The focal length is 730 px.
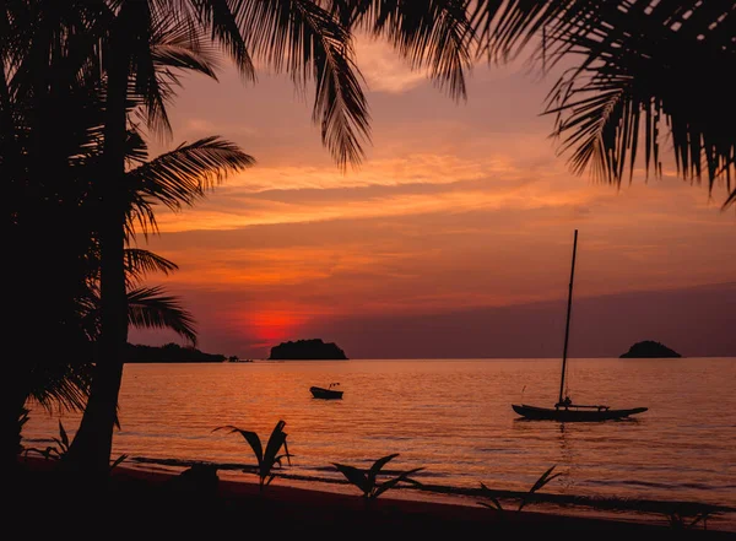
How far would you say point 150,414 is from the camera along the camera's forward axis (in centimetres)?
5456

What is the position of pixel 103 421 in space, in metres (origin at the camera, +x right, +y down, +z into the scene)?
(-2.99, 1.71, 8.30)

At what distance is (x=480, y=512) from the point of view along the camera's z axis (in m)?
9.87

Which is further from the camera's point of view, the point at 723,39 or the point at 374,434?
the point at 374,434

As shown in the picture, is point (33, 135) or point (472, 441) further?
point (472, 441)

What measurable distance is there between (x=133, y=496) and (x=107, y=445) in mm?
2549

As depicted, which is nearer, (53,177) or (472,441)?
(53,177)

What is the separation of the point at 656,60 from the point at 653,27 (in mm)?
266

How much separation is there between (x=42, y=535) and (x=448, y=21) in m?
5.12

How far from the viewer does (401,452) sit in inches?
1331

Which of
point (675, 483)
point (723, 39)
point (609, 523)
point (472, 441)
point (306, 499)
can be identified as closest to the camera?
point (723, 39)

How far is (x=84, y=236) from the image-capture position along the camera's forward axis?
6.85 meters

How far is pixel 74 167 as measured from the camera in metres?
6.96

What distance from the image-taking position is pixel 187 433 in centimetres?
3934

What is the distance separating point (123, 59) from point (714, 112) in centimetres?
745

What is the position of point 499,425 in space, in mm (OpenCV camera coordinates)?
(8760, 10268, 48719)

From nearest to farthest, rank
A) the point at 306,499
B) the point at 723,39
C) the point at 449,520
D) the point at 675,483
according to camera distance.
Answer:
the point at 723,39 < the point at 449,520 < the point at 306,499 < the point at 675,483

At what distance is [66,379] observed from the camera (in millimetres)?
8398

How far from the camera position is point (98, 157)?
7.75 meters

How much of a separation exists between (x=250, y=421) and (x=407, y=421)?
38.0 ft

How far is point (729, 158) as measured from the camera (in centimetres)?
293

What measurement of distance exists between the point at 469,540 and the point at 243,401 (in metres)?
72.8

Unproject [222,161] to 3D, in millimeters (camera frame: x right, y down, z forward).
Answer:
(-1928, -1448, 9727)
